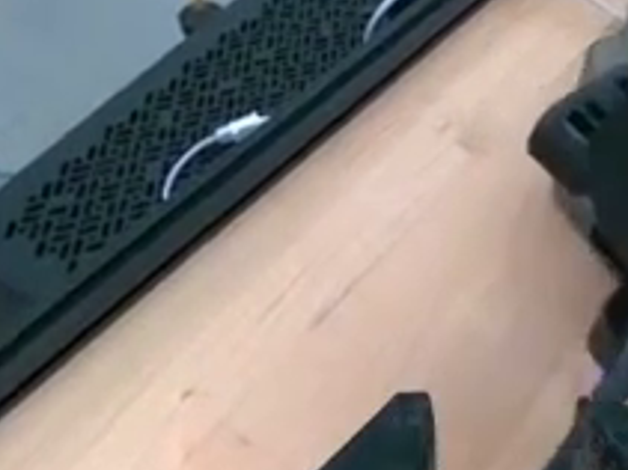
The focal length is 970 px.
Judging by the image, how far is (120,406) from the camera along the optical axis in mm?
386

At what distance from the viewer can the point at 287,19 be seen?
953 millimetres

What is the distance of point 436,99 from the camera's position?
514 mm

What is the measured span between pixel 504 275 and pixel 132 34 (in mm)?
1419

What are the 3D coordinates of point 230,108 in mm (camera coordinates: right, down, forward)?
(-72, -112, 874)

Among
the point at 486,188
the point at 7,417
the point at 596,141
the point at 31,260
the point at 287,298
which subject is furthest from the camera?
the point at 31,260

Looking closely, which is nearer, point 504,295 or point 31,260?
point 504,295

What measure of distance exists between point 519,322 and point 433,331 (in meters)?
0.04

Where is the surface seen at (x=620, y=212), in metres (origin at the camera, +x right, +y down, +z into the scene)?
(0.076, -0.005, 0.233)

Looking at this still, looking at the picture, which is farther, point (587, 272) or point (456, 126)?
point (456, 126)

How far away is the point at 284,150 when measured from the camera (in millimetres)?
462

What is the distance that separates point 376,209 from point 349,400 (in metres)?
0.10

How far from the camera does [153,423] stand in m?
0.38

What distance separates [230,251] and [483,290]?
11.6 cm

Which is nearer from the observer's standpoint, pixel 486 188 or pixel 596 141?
pixel 596 141

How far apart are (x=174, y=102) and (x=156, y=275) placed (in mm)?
470

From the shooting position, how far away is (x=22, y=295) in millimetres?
742

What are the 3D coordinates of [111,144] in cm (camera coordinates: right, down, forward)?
(-16.8, -7.6, 83.5)

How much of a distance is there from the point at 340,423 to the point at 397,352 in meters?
0.04

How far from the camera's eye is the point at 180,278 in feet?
1.40

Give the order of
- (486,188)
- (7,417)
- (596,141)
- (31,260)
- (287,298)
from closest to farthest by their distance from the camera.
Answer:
(596,141) < (7,417) < (287,298) < (486,188) < (31,260)

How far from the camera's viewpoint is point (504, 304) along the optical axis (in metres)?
0.44

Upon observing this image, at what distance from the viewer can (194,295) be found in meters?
0.42
